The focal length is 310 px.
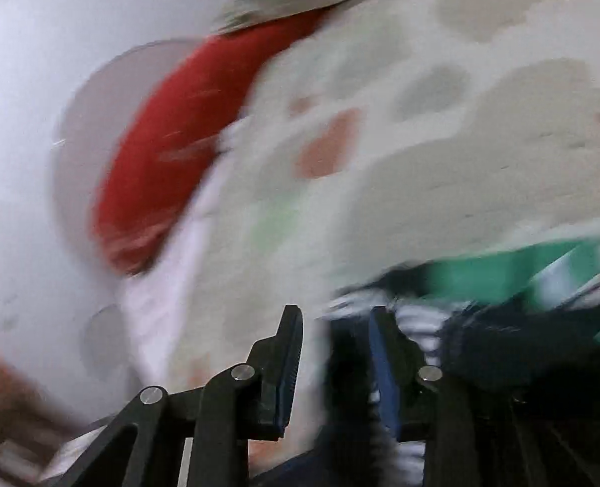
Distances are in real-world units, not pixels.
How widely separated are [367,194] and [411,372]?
6.42 inches

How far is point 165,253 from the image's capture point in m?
0.802

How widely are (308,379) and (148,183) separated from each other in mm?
656

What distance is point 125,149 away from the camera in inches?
26.87

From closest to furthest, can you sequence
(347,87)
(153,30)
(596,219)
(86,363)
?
(596,219), (347,87), (86,363), (153,30)

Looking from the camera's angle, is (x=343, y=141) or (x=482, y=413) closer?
(x=482, y=413)

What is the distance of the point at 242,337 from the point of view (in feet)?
0.969

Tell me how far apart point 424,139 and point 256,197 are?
24.9 cm

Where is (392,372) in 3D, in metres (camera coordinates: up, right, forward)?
(-0.036, 0.025, 0.076)

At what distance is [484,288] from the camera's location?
0.122 m

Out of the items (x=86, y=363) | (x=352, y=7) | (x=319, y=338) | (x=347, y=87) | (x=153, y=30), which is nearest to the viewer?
(x=319, y=338)

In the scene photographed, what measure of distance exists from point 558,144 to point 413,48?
19.1 cm

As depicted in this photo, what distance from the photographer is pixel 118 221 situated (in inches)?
28.84

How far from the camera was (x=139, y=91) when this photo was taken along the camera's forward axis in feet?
4.325

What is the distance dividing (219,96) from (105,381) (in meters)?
1.433

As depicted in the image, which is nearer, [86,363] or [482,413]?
[482,413]

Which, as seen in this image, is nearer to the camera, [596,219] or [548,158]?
[596,219]

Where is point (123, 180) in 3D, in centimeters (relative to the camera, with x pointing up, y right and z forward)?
(15.8, -46.0, 68.8)

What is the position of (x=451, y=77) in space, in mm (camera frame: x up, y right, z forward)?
(128, 113, 188)

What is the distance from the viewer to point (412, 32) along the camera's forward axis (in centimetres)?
24.2

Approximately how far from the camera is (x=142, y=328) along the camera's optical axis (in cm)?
69.5

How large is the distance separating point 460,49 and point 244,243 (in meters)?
0.312

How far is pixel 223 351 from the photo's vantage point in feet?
1.035
